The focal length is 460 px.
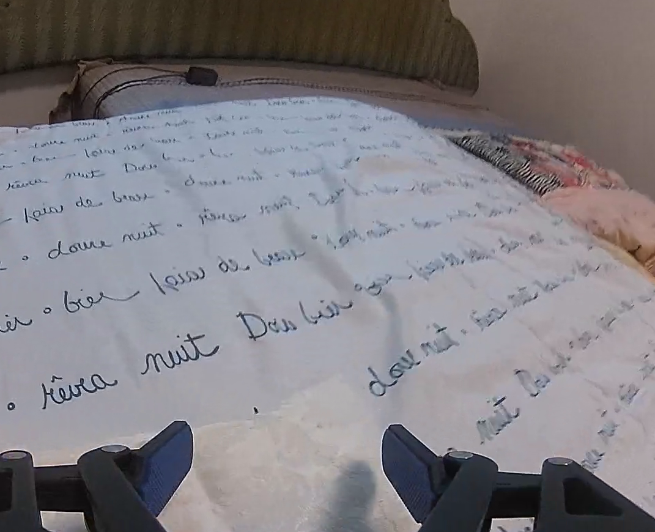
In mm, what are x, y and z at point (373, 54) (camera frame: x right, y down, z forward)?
(180, -788, 1565)

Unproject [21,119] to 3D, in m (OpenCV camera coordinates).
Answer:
(-0.824, -0.436, 1.011)

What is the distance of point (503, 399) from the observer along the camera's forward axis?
25.3cm

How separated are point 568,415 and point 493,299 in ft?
0.387

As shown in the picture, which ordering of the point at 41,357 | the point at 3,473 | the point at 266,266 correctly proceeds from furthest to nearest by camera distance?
the point at 266,266
the point at 41,357
the point at 3,473

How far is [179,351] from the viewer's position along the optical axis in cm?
23.2

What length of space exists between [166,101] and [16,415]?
2.418 ft

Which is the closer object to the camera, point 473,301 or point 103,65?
point 473,301

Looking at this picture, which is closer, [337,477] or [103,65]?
[337,477]

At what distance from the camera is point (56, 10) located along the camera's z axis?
35.32 inches

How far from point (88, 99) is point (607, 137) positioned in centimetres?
180.7

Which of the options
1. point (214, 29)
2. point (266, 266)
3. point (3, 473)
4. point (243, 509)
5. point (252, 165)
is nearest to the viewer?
point (3, 473)

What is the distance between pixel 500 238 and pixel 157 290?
33.8cm

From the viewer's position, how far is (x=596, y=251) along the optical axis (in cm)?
50.9

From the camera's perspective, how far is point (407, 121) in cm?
78.2

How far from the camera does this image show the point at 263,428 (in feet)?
0.657

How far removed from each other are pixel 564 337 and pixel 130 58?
4.068ft

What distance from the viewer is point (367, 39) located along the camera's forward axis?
1.510m

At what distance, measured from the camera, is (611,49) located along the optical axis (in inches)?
56.98

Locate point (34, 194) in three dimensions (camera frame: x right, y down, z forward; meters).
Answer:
(-0.252, -0.071, 0.339)

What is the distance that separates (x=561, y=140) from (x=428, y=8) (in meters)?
0.775

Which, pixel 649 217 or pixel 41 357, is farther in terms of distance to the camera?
pixel 649 217

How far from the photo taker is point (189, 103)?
0.806 m
